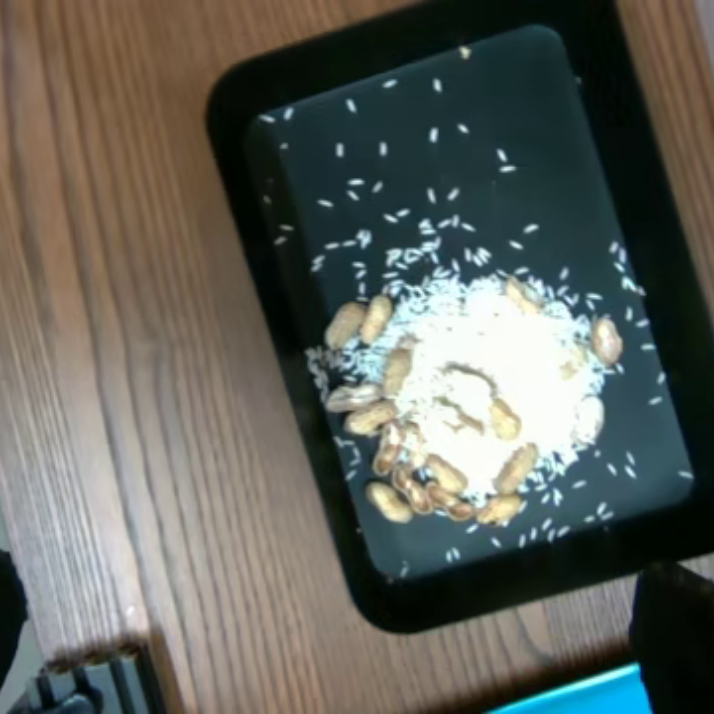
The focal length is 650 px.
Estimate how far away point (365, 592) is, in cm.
31.9
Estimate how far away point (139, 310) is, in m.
0.335
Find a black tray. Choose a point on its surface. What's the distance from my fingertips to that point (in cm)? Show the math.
Where the fingertips would meet: pixel (322, 587), depth: about 9.5 cm
Black tray: pixel (550, 78), depth: about 31.7 cm
Ahead = object depth - fingertip depth = 31.7 - 9.5 = 22.2 cm
Right of the fingertips: about 11.1 cm
Down from the fingertips: about -17.3 cm
Straight-line distance = sqrt(ahead^2 + right^2 + down^2) = sqrt(22.2^2 + 11.1^2 + (-17.3)^2) = 30.3 cm
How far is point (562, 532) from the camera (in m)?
0.324
